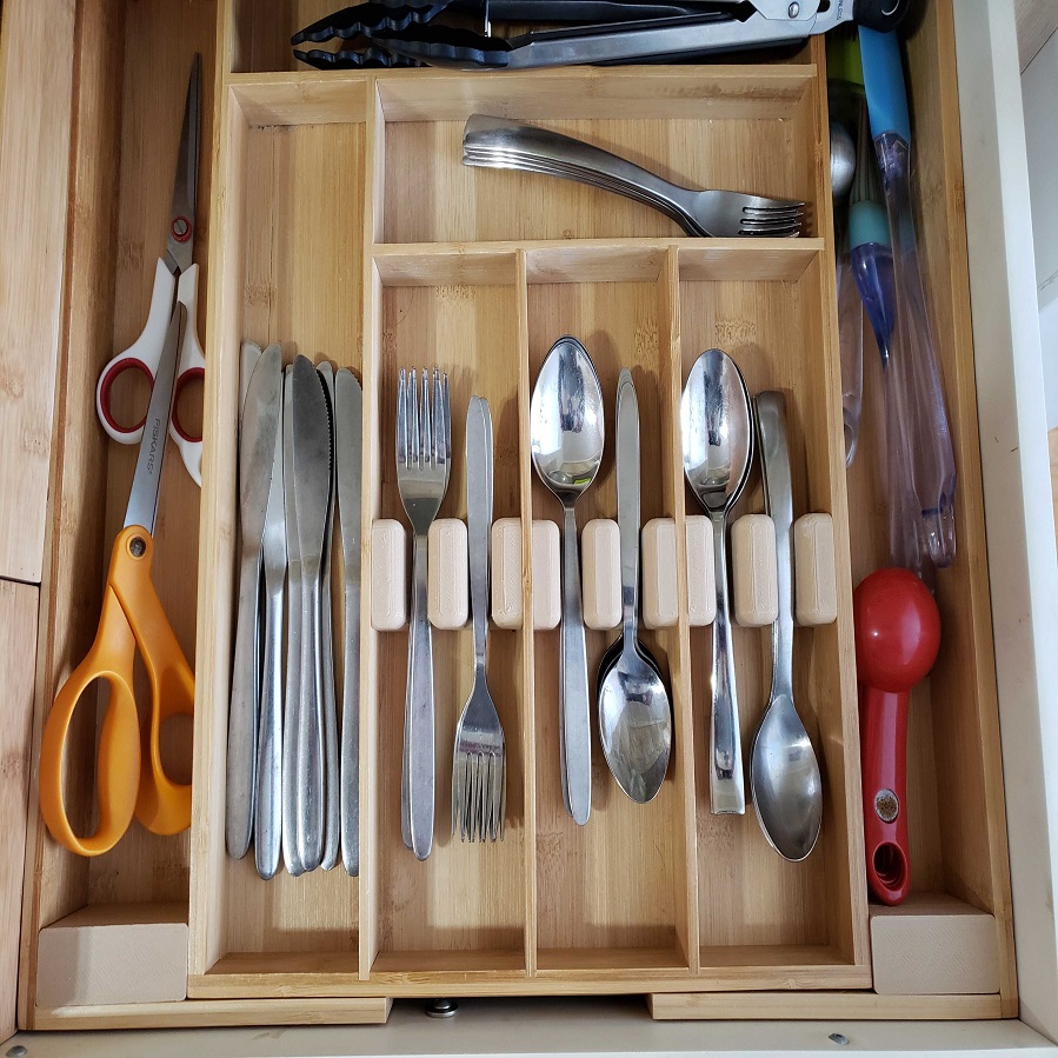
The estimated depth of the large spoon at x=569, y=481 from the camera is 57.9 cm.
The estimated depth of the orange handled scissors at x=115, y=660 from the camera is 55.0 cm.
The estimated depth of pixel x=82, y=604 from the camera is 57.0 cm.
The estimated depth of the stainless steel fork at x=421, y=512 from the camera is 57.6 cm.
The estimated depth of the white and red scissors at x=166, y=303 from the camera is 59.3 cm.
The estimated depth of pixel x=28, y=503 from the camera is 53.8 cm.
